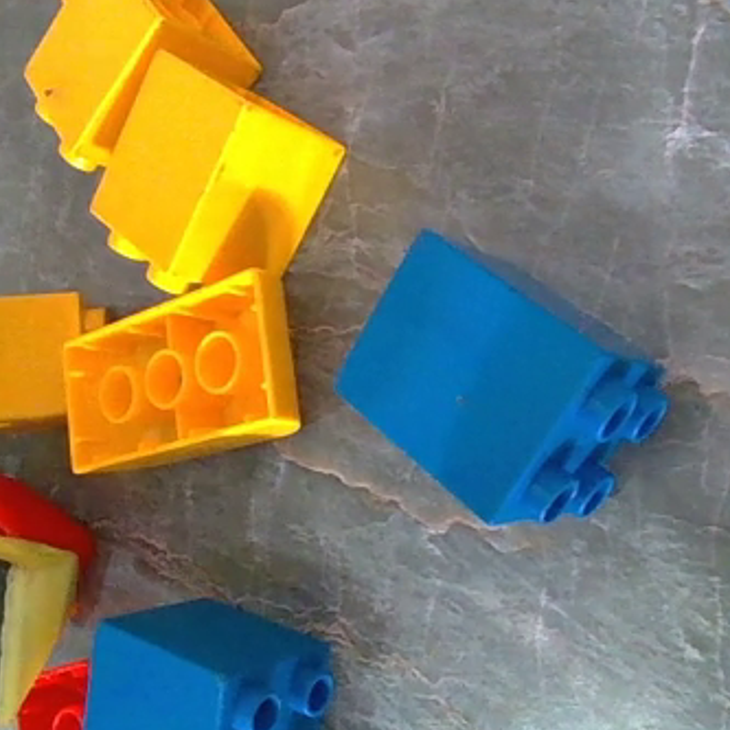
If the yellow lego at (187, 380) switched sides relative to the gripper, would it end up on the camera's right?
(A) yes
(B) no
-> (A) yes
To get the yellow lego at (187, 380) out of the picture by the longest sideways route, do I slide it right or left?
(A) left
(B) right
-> (B) right
